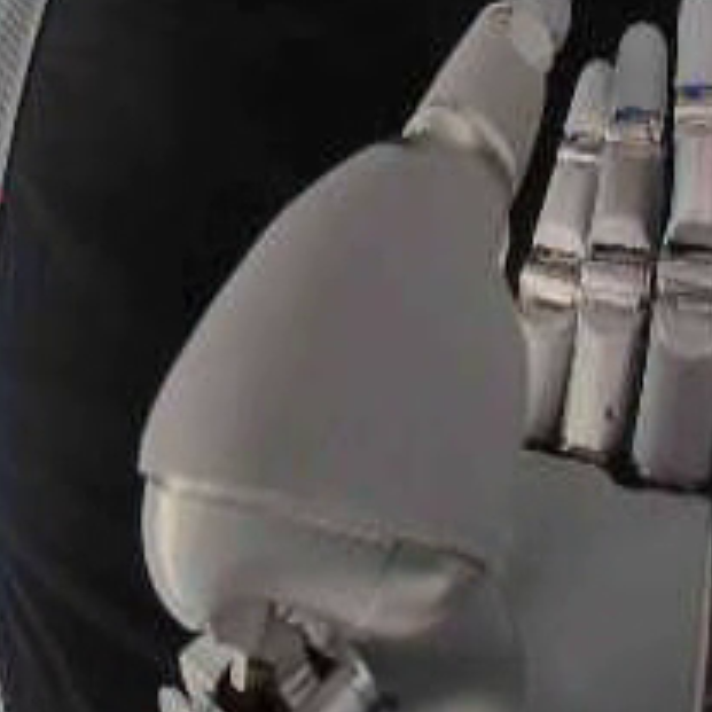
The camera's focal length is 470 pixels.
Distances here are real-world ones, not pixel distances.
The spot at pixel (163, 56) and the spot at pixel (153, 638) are 91.1 cm apart.
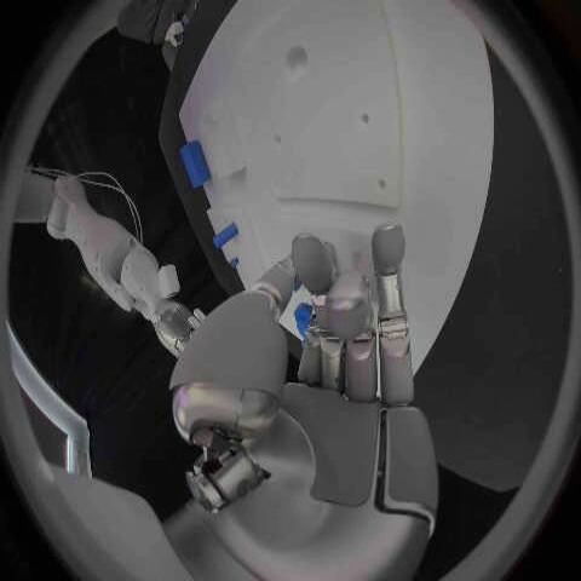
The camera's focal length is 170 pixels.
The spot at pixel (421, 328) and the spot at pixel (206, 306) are 141.4 cm apart.
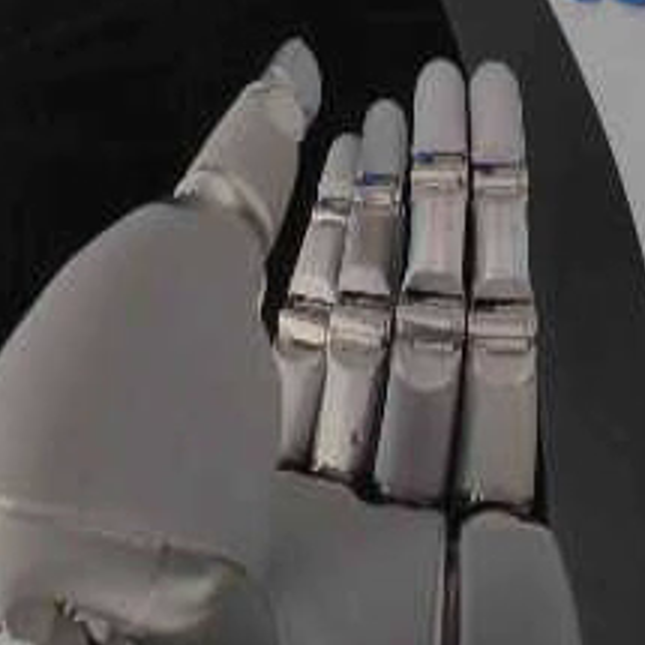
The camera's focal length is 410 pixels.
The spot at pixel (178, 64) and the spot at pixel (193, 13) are 12.0 cm apart.
